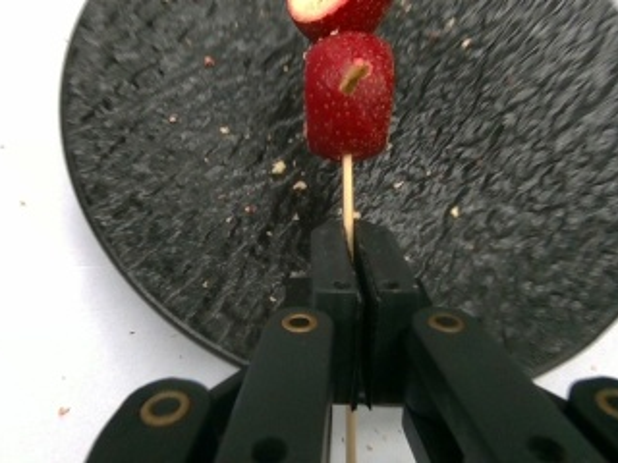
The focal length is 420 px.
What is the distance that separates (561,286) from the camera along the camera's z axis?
130 millimetres

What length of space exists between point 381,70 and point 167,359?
10.3cm

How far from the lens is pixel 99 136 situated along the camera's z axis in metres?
0.128

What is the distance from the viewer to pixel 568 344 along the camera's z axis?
120 mm

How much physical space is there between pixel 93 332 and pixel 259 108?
92 millimetres

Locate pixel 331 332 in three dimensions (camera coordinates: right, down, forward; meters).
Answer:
(0.004, 0.017, 0.070)

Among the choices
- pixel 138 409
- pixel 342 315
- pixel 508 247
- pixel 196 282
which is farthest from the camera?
pixel 508 247

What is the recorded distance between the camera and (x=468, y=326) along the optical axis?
0.070m

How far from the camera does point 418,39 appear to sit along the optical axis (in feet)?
0.546

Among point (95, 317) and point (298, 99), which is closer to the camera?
point (95, 317)

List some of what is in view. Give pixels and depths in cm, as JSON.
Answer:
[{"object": "skewer", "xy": [344, 188], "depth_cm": 10.4}]

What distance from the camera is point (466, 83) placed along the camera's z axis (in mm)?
162

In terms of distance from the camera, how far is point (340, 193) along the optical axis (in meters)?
0.142

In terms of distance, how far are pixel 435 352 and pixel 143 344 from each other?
0.321 feet

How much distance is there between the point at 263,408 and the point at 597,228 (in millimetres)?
134

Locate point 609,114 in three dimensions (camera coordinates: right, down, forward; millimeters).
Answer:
(110, -43, 153)

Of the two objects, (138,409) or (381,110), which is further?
(381,110)

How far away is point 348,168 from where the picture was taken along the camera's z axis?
102 millimetres
